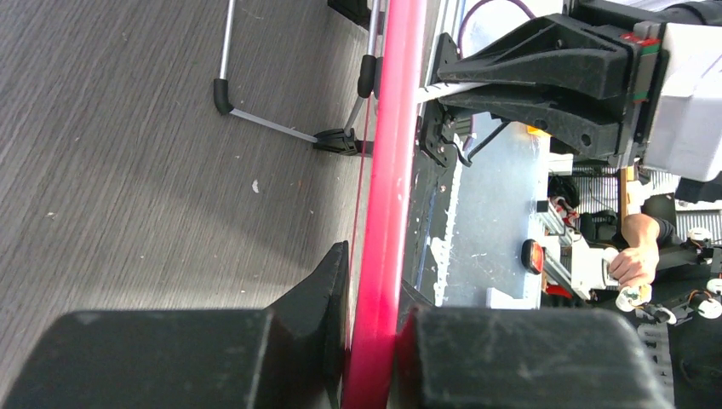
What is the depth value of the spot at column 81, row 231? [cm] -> Its depth is about 20.7cm.
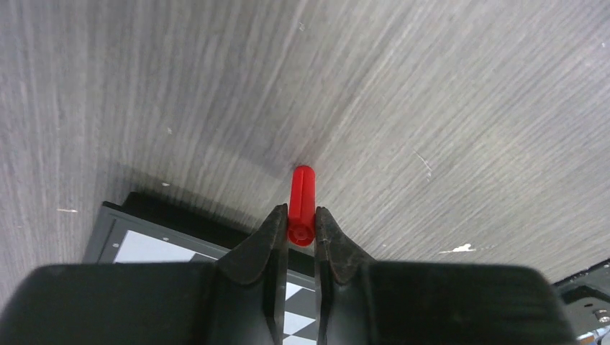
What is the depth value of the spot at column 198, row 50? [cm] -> Its depth is about 11.5cm.
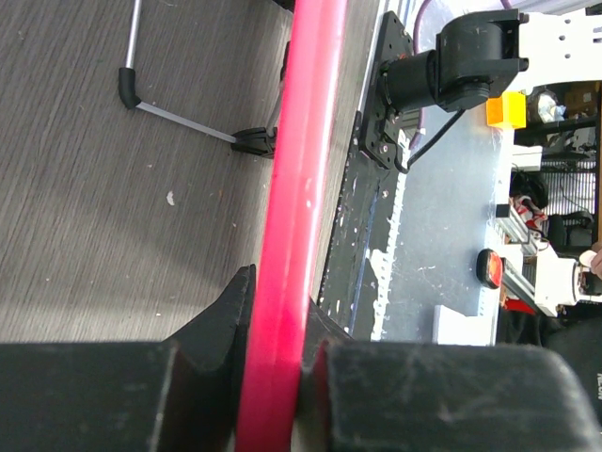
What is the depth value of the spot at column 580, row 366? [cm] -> Its depth is about 100.1cm.
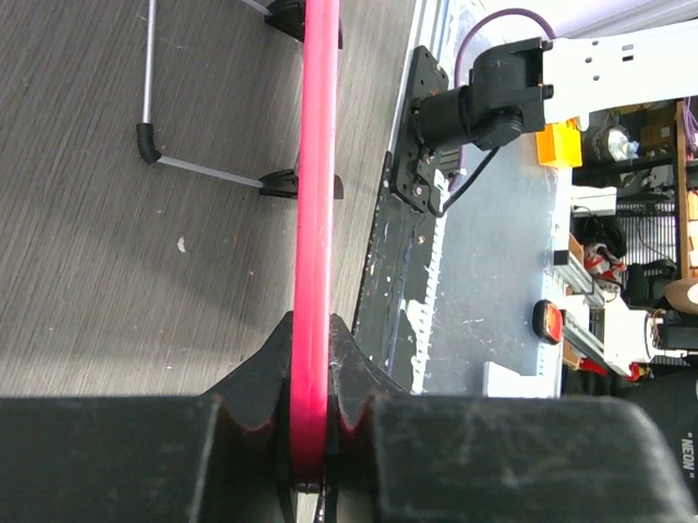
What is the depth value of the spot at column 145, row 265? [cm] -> Its depth is about 29.6cm.
